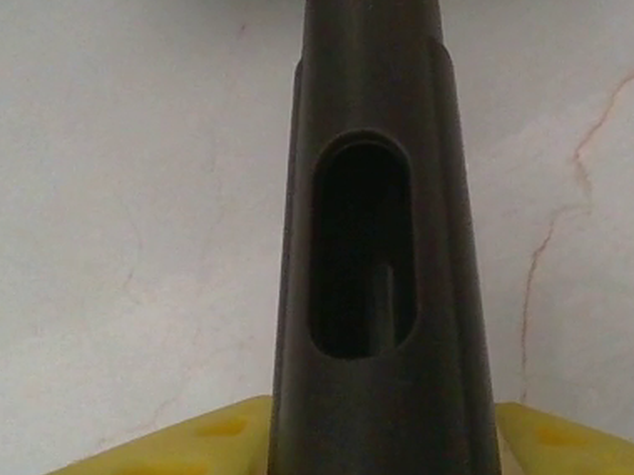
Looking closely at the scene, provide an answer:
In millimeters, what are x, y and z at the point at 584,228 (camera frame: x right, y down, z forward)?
(60, -2, 143)

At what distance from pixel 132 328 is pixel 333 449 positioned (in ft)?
0.368

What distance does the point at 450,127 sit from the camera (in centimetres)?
8.1

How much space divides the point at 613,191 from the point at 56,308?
0.453ft

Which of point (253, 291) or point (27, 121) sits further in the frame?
point (27, 121)

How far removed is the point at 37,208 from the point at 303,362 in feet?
0.432

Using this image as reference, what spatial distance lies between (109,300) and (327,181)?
10.7 cm

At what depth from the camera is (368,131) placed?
0.256 feet

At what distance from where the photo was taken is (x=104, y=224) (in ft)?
0.568

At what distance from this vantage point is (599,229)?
142mm

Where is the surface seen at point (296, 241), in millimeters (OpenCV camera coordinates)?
(-2, 0, 77)

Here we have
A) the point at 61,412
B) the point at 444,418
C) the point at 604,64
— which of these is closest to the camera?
the point at 444,418

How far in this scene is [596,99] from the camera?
5.76 inches

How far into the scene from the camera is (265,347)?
157 mm

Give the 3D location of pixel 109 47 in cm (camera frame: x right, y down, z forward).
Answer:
(-5.6, -5.2, 18.2)

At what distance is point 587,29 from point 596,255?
0.055 metres

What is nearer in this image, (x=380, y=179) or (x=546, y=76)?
(x=380, y=179)

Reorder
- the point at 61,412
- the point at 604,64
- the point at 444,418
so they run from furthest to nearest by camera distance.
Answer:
the point at 61,412 → the point at 604,64 → the point at 444,418

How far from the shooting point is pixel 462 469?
6.3 centimetres

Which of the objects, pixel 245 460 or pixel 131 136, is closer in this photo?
pixel 245 460

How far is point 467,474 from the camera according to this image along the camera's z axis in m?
0.063

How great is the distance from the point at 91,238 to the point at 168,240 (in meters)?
0.021

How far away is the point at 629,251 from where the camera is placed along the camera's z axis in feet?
0.458
